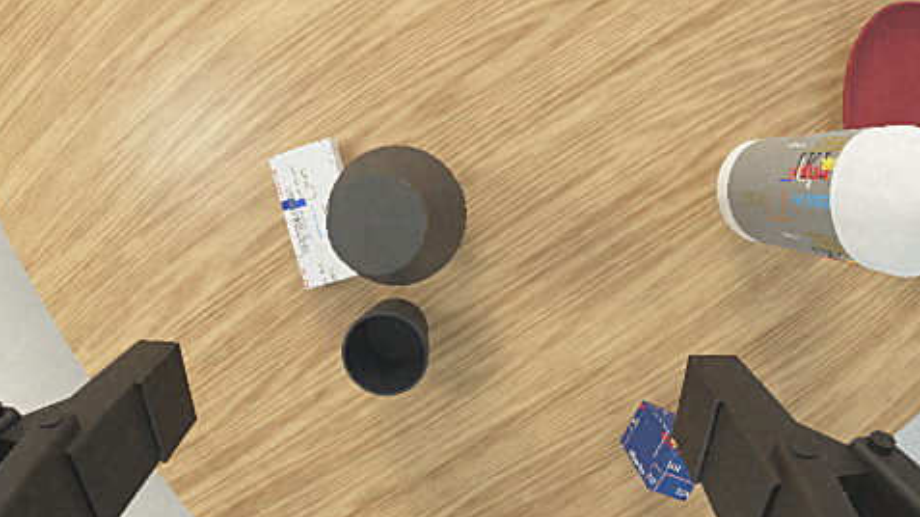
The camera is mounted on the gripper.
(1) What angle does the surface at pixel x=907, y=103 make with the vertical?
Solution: 90 deg
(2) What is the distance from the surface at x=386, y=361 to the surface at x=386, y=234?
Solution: 184 millimetres
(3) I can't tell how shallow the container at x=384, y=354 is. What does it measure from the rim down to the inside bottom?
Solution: 50 millimetres
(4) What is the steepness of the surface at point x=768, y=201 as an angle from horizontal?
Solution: 90 deg
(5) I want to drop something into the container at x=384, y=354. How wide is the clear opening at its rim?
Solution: 42 millimetres
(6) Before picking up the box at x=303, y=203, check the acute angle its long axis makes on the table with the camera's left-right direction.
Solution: 75 deg
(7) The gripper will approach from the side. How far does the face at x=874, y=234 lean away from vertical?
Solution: 25 deg
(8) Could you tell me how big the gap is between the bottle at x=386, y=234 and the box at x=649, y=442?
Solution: 160 millimetres
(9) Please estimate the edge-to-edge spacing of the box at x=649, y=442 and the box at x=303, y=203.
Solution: 191 millimetres
